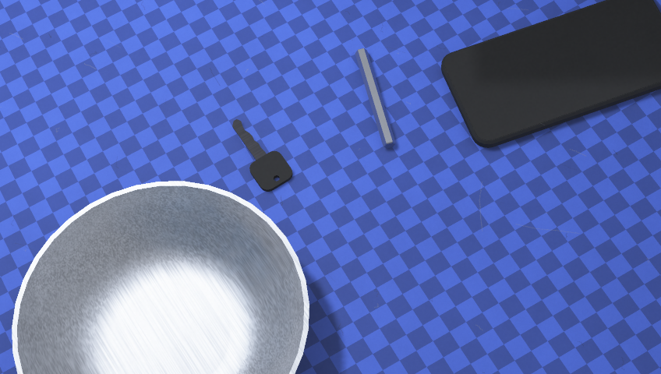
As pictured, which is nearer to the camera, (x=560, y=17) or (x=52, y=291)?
(x=52, y=291)

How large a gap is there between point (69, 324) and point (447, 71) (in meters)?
0.29

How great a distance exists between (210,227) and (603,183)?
0.25 metres

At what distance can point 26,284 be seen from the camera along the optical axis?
2.312ft

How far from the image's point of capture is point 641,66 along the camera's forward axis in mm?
778

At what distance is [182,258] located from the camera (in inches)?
29.23

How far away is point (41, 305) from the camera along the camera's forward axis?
28.06 inches

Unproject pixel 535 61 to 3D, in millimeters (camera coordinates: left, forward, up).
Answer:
(-134, 785, 83)

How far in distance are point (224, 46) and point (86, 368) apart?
9.41 inches

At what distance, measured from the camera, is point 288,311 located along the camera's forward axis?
70.5cm

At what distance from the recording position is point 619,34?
0.79m

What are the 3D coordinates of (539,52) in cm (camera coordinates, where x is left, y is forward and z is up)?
(-13.7, 78.7, 8.9)

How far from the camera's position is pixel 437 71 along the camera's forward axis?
795 millimetres

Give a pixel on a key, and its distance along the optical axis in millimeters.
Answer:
(264, 162), 771 millimeters

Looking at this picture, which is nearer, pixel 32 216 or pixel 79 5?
pixel 32 216

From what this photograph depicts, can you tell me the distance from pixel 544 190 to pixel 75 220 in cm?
29.1

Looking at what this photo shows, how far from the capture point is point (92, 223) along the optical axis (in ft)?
2.39

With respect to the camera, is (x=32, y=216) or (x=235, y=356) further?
(x=32, y=216)
